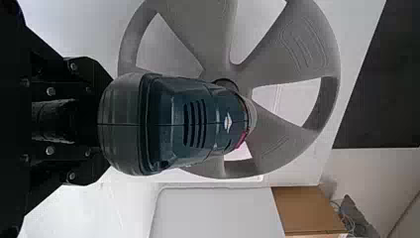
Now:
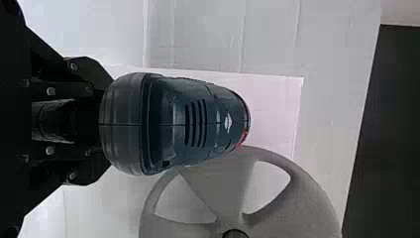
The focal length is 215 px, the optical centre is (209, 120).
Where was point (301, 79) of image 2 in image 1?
out of view
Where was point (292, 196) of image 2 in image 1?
[287, 23]
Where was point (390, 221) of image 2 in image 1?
[388, 121]
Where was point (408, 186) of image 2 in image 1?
[416, 86]
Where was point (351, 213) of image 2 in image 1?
[350, 114]
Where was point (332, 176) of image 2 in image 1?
hidden
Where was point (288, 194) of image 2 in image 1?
[283, 21]
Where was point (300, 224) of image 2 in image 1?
[294, 58]
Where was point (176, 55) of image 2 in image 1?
out of view
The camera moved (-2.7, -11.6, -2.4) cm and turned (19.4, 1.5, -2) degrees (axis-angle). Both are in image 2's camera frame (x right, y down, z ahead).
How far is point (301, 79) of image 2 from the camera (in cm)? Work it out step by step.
Same point in image 1: out of view, so can't triangulate
Depth ≈ 35.2 cm
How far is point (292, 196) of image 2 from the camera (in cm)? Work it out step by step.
Same point in image 1: (287, 23)
Lens distortion: small
Without the rotation = (287, 23) rotated by (-19.4, -1.5, 2) degrees = (276, 104)
Disparity in y = 104 − 196 = -92 px
Pixels from centre = 104 − 120 = -16 px
Depth = (focal length × move down − pixels from centre × move ahead) ÷ disparity = (215 × (-11.6) − (-16) × (-2.4)) ÷ (-92) = (-2494 − 38.4) ÷ (-92) = -2532.4 ÷ (-92) = 27.5 cm
